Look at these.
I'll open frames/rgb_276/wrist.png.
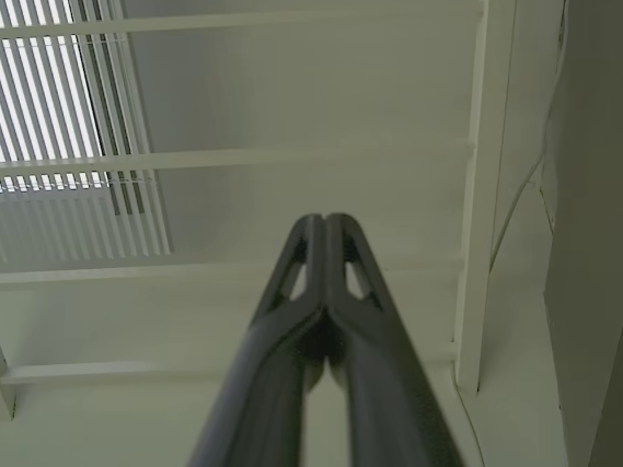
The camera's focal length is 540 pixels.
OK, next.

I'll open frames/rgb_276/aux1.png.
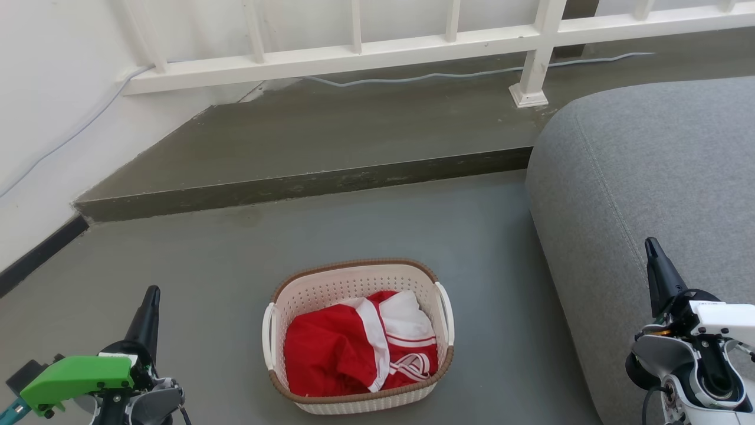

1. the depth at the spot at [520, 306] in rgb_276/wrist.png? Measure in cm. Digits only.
100.4
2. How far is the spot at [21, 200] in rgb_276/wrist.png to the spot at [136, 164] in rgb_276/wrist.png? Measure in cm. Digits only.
36.7
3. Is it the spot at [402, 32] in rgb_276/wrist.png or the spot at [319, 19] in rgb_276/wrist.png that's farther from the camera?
spot at [402, 32] in rgb_276/wrist.png
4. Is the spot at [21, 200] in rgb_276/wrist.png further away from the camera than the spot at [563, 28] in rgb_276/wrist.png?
Yes.
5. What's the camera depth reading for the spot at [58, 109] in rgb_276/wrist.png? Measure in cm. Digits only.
87.7
